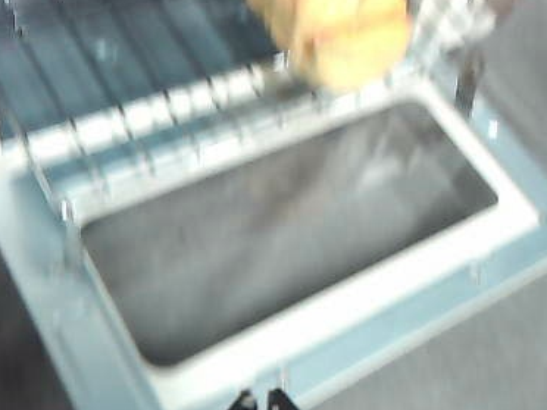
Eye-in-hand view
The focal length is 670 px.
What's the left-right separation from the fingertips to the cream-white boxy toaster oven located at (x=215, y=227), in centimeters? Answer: left: 2.8
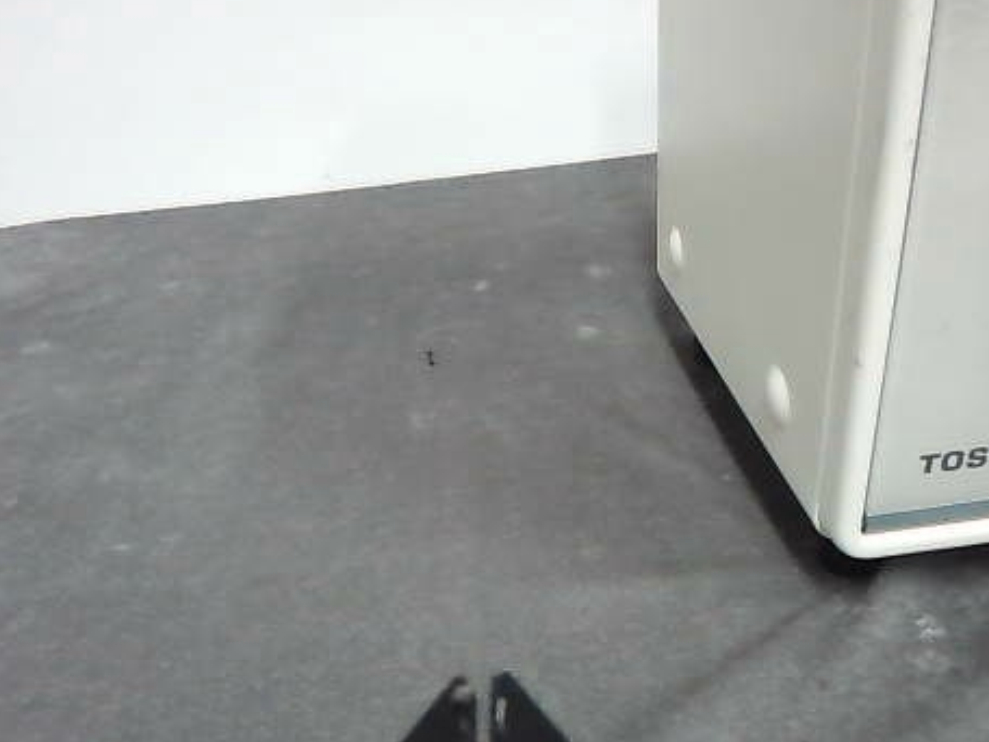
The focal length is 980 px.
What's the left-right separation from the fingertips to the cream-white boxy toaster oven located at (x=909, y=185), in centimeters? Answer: right: 9.4
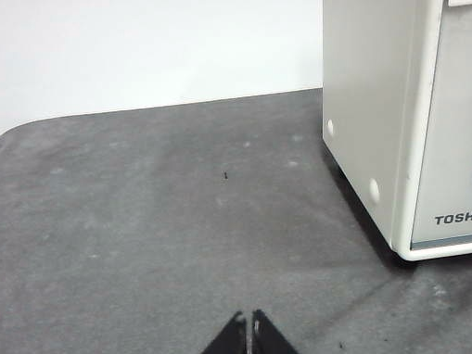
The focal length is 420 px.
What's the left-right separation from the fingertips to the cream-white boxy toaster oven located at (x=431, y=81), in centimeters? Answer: right: 9.1
